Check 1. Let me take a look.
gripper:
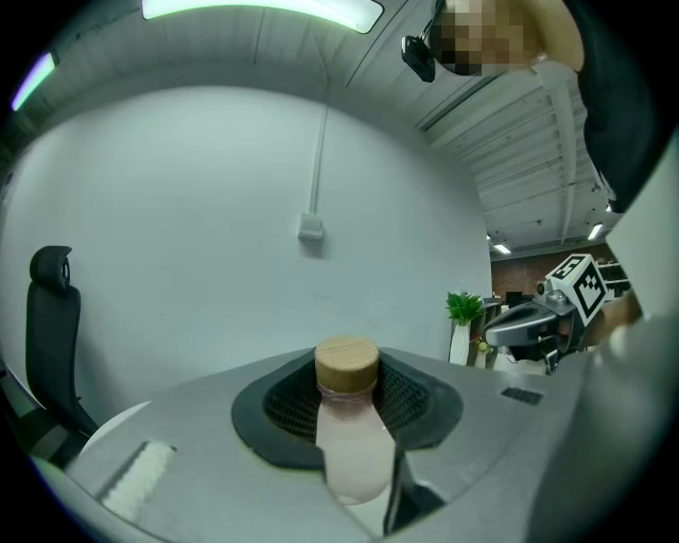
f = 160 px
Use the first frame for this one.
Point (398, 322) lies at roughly 73.9 cm from the camera.
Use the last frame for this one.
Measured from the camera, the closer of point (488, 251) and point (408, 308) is point (408, 308).
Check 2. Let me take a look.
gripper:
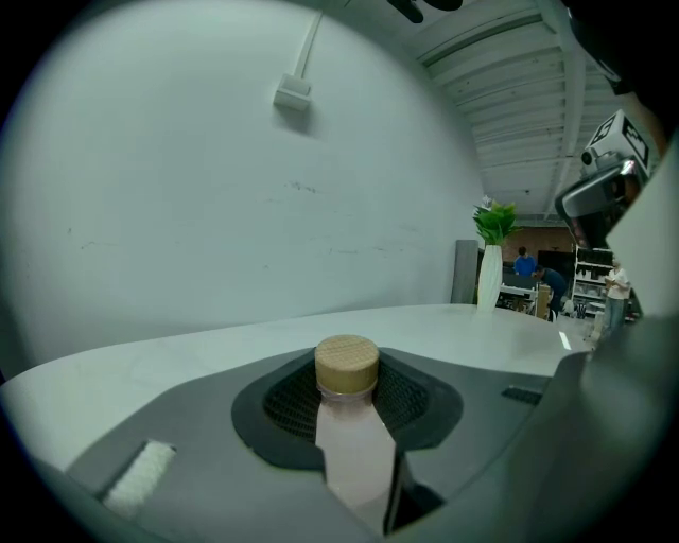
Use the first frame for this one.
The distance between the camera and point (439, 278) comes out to 90.2 cm.
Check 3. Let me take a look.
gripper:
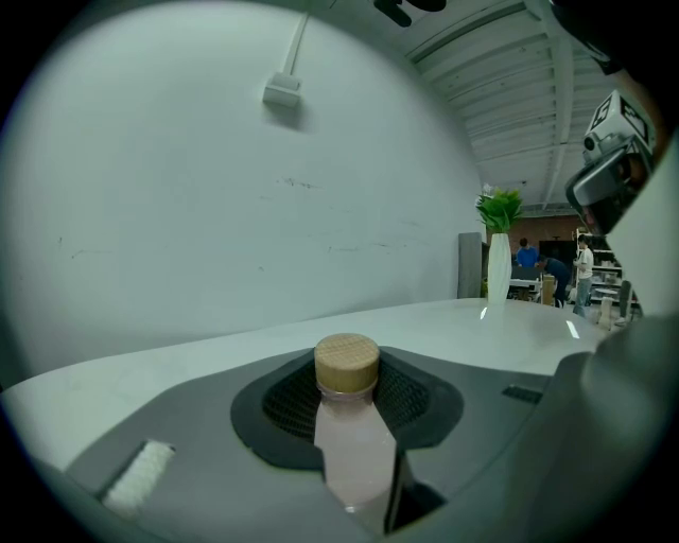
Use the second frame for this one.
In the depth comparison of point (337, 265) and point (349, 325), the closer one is point (349, 325).
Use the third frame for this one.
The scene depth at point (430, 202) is 61.0 cm.
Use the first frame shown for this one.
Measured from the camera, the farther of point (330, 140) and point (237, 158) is point (330, 140).
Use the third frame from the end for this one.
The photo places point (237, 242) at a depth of 48.9 cm.
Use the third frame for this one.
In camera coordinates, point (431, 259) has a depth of 62.4 cm.
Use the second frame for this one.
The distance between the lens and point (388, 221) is 50.1 cm.
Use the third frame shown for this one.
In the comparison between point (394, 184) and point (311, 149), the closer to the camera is point (311, 149).
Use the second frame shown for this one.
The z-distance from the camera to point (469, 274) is 75.8 cm.
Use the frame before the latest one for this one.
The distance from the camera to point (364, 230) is 45.0 cm.
